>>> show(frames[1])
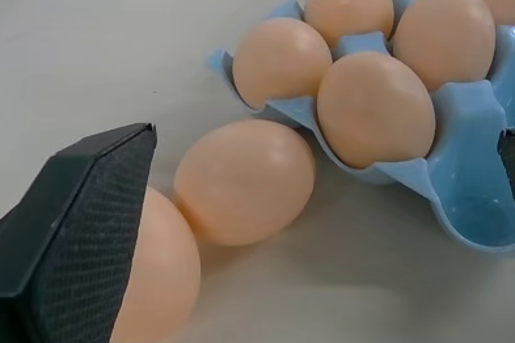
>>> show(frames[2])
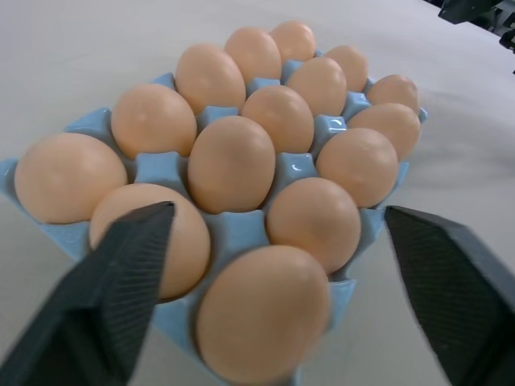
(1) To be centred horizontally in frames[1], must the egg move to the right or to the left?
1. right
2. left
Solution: 2.
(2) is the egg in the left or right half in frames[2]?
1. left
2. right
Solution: 1.
